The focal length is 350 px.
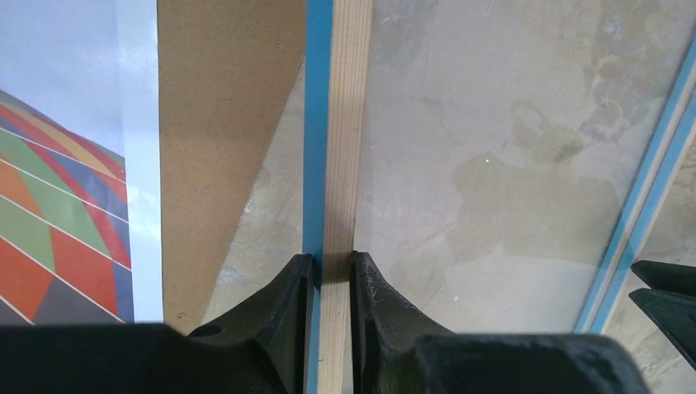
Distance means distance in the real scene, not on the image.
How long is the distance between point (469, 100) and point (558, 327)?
28.5 centimetres

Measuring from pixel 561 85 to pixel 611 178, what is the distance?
112 mm

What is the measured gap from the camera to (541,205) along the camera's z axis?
0.29 m

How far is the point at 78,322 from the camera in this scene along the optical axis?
0.21 meters

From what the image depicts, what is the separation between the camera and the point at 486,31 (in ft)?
0.71

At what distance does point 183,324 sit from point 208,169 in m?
0.11

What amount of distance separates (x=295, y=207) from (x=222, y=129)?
0.07 m

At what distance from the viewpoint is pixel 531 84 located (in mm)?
242

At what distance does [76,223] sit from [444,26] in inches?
9.27

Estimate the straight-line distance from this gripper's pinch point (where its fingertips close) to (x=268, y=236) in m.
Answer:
0.10

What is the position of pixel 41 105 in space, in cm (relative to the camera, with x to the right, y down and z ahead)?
(-14.7, -4.5, 16.5)

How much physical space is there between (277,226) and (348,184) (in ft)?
0.37

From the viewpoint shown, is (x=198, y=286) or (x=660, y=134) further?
(x=660, y=134)

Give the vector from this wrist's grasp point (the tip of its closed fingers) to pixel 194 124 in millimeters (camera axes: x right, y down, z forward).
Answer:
(-77, -65, 39)

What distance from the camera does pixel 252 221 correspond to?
0.22m

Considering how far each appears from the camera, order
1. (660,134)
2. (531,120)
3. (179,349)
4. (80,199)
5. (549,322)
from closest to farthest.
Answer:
(179,349)
(80,199)
(531,120)
(660,134)
(549,322)

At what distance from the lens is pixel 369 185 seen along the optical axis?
0.24 m

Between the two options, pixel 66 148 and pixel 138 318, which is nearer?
pixel 66 148

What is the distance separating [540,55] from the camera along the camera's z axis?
235mm

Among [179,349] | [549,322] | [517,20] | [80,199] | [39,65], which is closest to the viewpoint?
[179,349]

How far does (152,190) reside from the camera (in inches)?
7.63

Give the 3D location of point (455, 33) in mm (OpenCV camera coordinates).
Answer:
(62, -101, 212)

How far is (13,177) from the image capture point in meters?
0.17

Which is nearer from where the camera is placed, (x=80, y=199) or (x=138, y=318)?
(x=80, y=199)

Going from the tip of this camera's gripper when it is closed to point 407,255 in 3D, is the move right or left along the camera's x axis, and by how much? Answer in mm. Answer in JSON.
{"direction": "right", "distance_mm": 49}

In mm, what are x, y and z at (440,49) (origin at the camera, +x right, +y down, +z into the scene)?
(53, -92, 214)

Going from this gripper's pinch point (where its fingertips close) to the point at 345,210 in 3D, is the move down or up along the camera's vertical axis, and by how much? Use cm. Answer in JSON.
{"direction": "up", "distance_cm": 2.1}
